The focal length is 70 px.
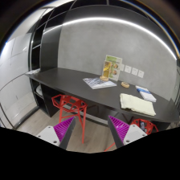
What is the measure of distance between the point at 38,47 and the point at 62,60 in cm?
63.7

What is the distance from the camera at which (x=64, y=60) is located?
3.661ft

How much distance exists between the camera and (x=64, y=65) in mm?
1155

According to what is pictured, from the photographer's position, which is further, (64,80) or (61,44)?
(61,44)

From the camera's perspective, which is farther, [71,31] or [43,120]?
[43,120]

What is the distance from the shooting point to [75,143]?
92.8 cm

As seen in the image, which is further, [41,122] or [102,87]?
[41,122]

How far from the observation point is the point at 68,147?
824 millimetres

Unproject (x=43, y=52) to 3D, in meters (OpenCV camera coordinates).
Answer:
(-0.732, -0.587, 0.804)

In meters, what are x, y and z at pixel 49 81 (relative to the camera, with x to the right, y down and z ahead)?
(-0.425, -0.086, 0.644)

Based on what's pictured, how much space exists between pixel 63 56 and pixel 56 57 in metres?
0.172

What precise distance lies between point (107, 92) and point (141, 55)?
727 millimetres

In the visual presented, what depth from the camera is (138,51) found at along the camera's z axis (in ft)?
2.116

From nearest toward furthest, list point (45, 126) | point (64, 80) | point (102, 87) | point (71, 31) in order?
point (102, 87) < point (64, 80) < point (71, 31) < point (45, 126)

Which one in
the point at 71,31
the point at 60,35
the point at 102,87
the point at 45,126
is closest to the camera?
the point at 102,87

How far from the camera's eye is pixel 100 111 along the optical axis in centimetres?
123.2

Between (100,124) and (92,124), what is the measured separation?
158 mm

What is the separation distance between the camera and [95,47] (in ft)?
2.798

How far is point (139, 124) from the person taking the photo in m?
0.589

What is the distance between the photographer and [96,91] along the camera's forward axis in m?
0.584

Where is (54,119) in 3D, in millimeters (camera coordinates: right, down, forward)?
(-789, 649, 1301)

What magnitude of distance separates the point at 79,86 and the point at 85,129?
102.2 centimetres

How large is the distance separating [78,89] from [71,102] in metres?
0.328
